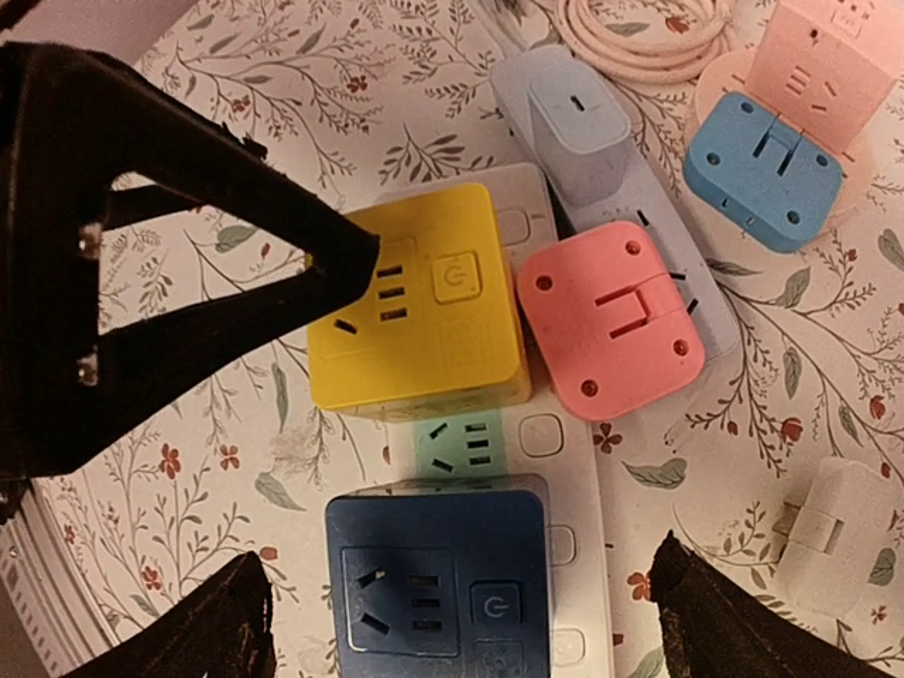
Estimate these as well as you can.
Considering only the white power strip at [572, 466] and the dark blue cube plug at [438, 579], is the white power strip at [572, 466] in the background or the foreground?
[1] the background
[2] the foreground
1
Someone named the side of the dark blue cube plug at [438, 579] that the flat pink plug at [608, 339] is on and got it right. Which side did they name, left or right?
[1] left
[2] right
2
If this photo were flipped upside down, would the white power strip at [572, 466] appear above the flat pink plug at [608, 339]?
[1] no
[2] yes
2
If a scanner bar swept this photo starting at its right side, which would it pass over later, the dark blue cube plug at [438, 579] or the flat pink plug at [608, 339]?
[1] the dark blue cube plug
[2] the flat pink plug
1
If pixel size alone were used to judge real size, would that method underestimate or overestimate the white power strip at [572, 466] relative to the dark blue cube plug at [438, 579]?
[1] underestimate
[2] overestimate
1
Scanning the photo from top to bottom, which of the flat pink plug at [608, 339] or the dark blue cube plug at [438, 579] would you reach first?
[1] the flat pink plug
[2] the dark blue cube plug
1
